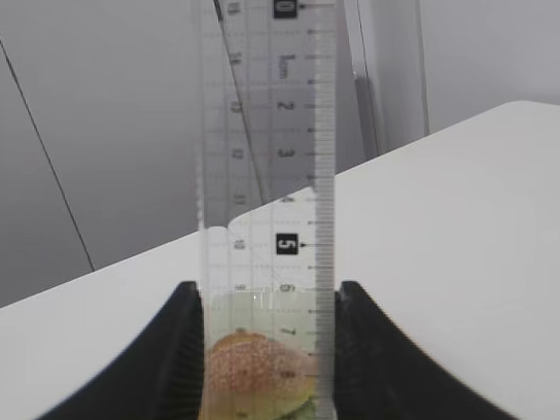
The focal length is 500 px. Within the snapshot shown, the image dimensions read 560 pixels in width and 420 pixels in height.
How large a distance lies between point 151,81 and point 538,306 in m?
0.841

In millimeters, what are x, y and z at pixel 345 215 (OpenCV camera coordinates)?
(92, 8, 714)

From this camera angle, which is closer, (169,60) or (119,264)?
(119,264)

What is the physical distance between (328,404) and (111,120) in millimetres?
1018

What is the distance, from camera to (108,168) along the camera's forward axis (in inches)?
42.34

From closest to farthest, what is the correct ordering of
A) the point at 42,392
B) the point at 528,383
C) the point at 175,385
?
the point at 175,385, the point at 528,383, the point at 42,392

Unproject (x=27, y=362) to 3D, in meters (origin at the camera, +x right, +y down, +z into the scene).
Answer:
(-0.274, 0.165, 0.554)

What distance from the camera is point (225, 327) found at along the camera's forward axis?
120 mm

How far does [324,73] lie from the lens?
0.368ft

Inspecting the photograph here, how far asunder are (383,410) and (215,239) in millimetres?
55

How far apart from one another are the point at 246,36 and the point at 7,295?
1.158 metres

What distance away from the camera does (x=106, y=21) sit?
3.197ft

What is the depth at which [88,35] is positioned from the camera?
38.24 inches

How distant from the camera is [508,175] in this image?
2.354 feet

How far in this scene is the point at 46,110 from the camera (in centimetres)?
99.2

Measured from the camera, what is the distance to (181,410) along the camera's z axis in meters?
0.094

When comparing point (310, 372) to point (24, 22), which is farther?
point (24, 22)

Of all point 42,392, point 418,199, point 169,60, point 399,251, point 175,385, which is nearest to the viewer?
point 175,385

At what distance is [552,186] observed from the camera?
66.6 cm

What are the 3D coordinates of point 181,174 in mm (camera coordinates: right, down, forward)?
(-224, -81, 1145)

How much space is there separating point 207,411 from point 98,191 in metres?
1.035

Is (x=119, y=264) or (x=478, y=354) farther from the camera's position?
(x=119, y=264)

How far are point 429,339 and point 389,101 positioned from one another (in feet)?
3.284
